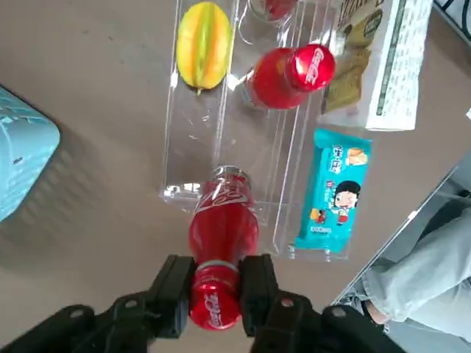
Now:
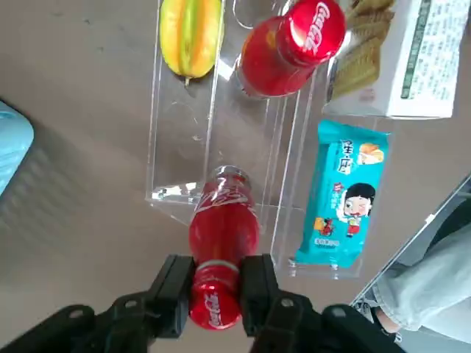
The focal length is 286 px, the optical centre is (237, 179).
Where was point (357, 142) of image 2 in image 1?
[345, 147]
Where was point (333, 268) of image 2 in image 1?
[326, 253]
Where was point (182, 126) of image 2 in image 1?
[193, 131]
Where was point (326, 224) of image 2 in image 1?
[320, 214]
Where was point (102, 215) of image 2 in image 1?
[119, 210]
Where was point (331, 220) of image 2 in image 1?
[324, 210]
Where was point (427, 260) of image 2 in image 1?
[412, 255]
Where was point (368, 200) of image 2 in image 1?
[354, 194]
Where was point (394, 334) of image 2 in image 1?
[383, 326]
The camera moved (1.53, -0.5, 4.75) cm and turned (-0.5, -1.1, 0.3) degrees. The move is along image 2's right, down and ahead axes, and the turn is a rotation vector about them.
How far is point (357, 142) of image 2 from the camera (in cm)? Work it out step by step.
Match in image 1: (345, 147)
Lens distortion: small
With the camera's turn undone = (345, 147) rotated by (0.5, 1.1, -0.3) degrees = (351, 144)
Disparity in x = 351 - 357 = -6 px, too small to triangulate
Depth by eye ≈ 21.3 cm
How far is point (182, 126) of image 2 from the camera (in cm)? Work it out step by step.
Match in image 1: (193, 131)
Lens distortion: small
With the camera's turn undone = (193, 131) rotated by (0.5, 1.1, -0.3) degrees = (198, 129)
Disparity in x = 198 - 182 = 16 px
Pixels from centre = 198 - 237 = -39 px
Depth = (focal length * move right - pixels from centre * move ahead) / disparity = (286 * 1.53 - (-39) * 4.75) / 16 = (437.58 - (-185.25)) / 16 = 622.83 / 16 = 38.9 cm
